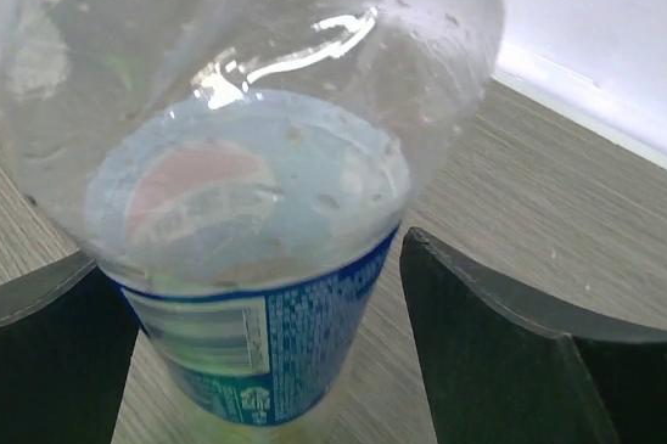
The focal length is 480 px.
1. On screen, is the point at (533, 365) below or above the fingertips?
below
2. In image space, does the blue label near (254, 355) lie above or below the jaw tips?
below
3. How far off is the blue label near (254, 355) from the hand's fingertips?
0.057 m
